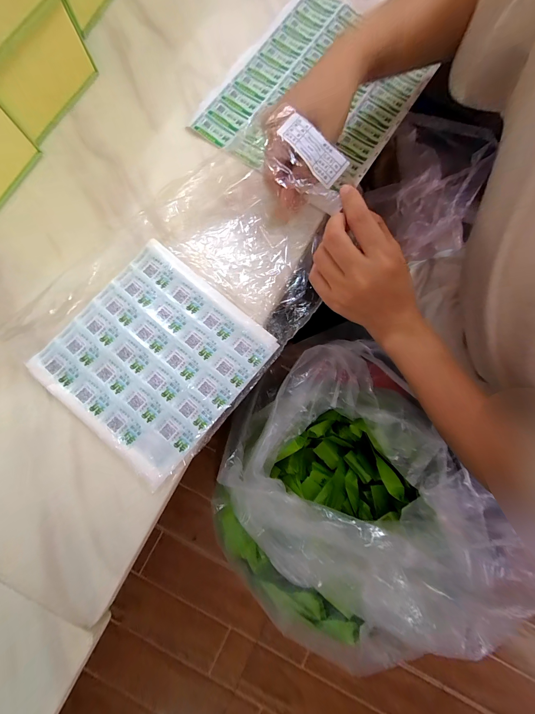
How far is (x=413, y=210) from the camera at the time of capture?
26.14 inches

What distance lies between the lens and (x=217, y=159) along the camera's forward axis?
30.8 cm

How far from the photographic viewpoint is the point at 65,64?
11.54 inches

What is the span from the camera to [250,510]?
29.4 centimetres

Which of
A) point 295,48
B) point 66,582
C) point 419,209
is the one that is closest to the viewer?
point 66,582

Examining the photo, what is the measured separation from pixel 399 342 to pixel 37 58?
450mm

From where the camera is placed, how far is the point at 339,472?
0.492 metres

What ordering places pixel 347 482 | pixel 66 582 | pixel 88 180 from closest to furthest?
1. pixel 66 582
2. pixel 88 180
3. pixel 347 482

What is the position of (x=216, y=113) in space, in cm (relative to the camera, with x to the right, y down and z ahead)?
(-5.9, -28.2, 31.9)

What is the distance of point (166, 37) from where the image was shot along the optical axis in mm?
342

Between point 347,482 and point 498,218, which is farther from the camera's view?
point 347,482

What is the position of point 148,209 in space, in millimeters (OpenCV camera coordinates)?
(-130, -161, 300)

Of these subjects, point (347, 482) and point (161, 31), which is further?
point (347, 482)

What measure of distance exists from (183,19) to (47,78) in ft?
0.630

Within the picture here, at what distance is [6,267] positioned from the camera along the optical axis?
0.930ft

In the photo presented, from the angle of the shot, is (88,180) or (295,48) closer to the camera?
(88,180)

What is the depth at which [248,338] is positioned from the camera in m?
0.273

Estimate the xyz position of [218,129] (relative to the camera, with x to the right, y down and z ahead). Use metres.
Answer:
(-0.057, -0.262, 0.316)

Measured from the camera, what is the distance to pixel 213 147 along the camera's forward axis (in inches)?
12.30

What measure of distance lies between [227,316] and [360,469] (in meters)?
0.362

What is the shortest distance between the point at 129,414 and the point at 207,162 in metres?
0.284

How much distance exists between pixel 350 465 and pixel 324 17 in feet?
2.090

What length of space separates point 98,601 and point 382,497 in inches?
15.18
